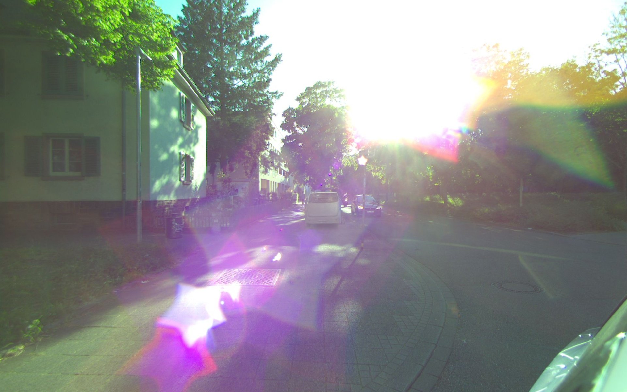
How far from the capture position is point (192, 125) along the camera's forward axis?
58.3ft

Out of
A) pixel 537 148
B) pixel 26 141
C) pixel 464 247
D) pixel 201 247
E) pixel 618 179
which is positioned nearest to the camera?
pixel 201 247

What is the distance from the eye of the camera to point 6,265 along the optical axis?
241 inches

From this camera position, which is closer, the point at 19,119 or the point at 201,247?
the point at 201,247

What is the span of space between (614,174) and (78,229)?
146ft

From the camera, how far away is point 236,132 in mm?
32431

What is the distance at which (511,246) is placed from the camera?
9.03m

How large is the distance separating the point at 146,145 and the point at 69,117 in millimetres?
2735

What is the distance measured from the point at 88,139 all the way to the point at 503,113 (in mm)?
18537

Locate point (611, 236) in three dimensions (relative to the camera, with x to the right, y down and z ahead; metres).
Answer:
(10.16, 1.31, 11.23)

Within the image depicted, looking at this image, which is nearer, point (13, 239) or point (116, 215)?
point (13, 239)

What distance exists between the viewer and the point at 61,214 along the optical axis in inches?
444

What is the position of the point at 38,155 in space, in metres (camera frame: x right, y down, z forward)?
(-9.57, -1.36, 11.13)

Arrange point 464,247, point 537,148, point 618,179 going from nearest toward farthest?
point 464,247, point 537,148, point 618,179

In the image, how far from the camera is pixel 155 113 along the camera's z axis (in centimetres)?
1235

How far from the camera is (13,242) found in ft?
29.1

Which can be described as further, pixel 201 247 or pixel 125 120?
pixel 125 120

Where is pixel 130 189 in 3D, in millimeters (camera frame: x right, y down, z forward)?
(-6591, -230, 11600)

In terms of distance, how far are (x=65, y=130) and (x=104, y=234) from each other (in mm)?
3840

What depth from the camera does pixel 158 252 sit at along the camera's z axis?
7.20 metres

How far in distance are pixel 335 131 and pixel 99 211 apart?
49.4ft

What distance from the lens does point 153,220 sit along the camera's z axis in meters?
11.8

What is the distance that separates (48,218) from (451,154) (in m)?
24.0
